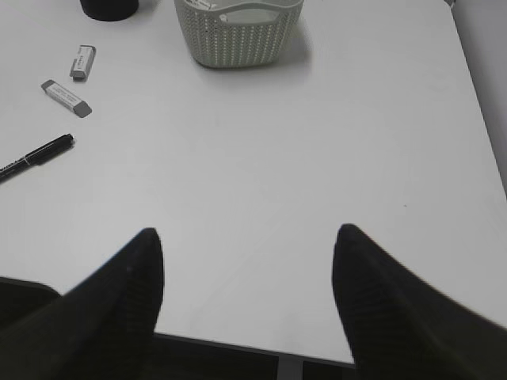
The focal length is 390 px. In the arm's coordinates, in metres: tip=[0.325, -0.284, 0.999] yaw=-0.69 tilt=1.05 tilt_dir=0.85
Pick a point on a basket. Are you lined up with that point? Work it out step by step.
Basket: at (230, 33)
Where the gripper would land if it went straight down: (232, 377)
Offset right in the image ≈ -0.008 m
Offset up in the image ≈ 0.340 m
Image right, in the arm's axes = (cos(yaw), sin(yaw)) = (cos(-0.69), sin(-0.69)) = (0.771, -0.637)
Image up, in the arm's axes = (-sin(yaw), cos(yaw)) = (0.637, 0.771)
Move = offset right * image right + offset up * image up = -0.008 * (0.771, -0.637) + 0.340 * (0.637, 0.771) = (0.210, 0.267) m
Goal = tip + move = (0.325, -0.284) + (0.210, 0.267) = (0.535, -0.017) m
Distance to move = sqrt(0.210^2 + 0.267^2) = 0.340 m
Lined up (within 0.02 m)? 0.340 >= 0.02, so no
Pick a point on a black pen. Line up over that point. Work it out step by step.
Black pen: at (64, 142)
Where the gripper would land if it went straight down: (232, 377)
Offset right in the image ≈ -0.174 m
Offset up in the image ≈ 0.216 m
Image right, in the arm's axes = (cos(yaw), sin(yaw)) = (cos(-0.69), sin(-0.69)) = (0.771, -0.637)
Image up, in the arm's axes = (-sin(yaw), cos(yaw)) = (0.637, 0.771)
Move = offset right * image right + offset up * image up = -0.174 * (0.771, -0.637) + 0.216 * (0.637, 0.771) = (0.003, 0.277) m
Goal = tip + move = (0.325, -0.284) + (0.003, 0.277) = (0.328, -0.007) m
Distance to move = sqrt(0.003^2 + 0.277^2) = 0.277 m
Lined up to begin with (within 0.02 m)? 0.277 >= 0.02, so no
